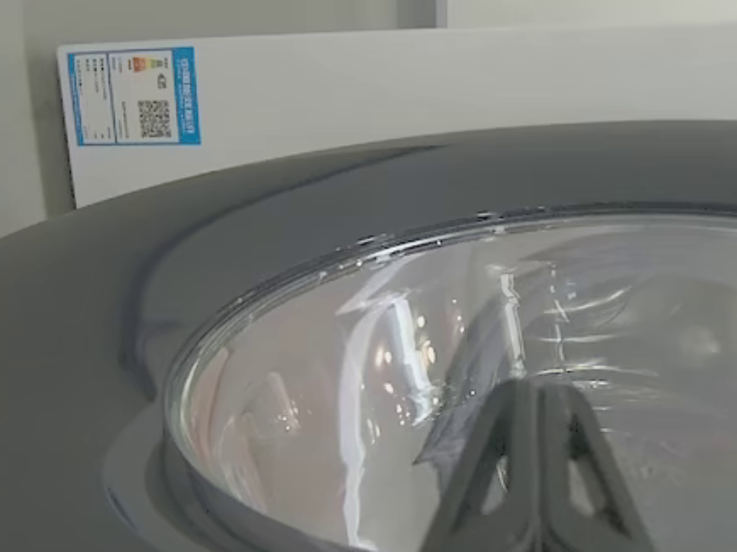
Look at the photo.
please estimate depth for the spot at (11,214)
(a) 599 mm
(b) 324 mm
a
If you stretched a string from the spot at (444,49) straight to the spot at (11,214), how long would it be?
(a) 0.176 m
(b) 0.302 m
b
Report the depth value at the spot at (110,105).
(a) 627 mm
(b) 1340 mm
a
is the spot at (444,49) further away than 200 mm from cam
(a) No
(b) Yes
b
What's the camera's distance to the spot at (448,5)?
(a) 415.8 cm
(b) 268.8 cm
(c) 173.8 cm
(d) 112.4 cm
d
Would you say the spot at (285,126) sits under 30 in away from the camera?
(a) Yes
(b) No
a
